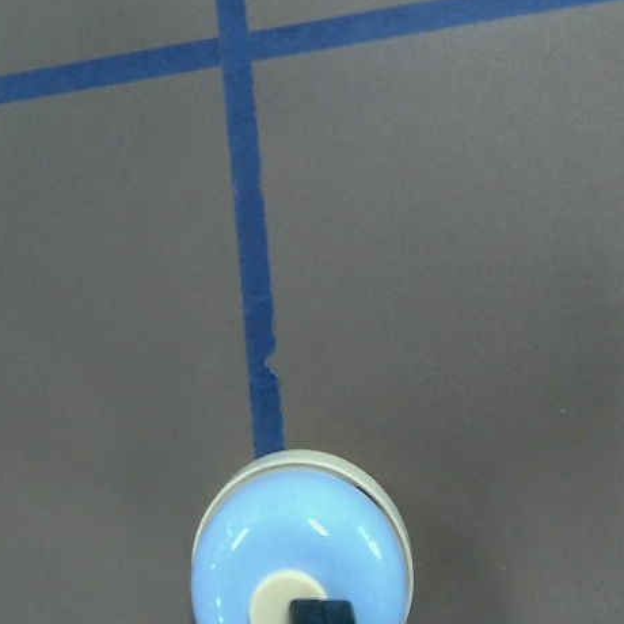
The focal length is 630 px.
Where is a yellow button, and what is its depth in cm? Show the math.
Pixel: (278, 594)
Endpoints: (251, 596), (326, 596)
Size in pixels = 326 − 251 = 75 px
True size ≈ 1.8 cm
Distance from the camera = focal length × true size / size in pixels = 630 × 1.8 / 75 = 15.1 cm
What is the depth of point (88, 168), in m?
0.217
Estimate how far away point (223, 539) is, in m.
0.168
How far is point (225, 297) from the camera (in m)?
0.206
